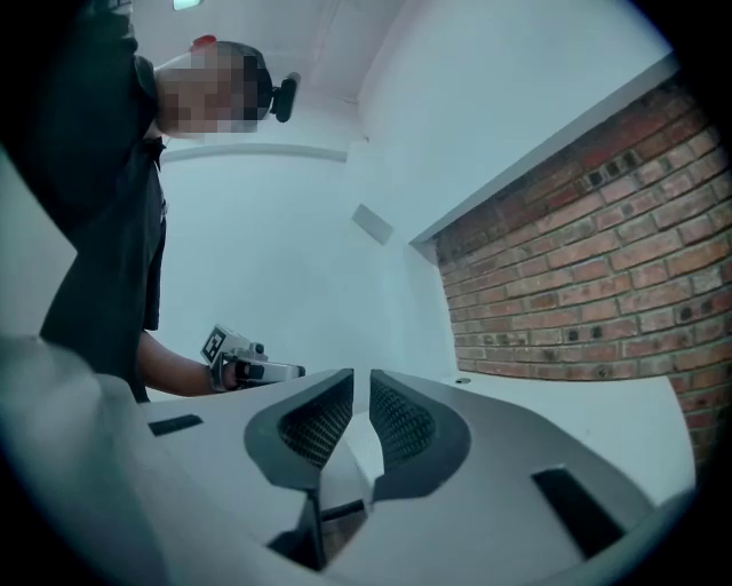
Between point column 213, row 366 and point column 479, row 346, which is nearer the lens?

point column 213, row 366

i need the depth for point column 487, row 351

59.4 cm

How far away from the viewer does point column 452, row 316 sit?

77.6 cm

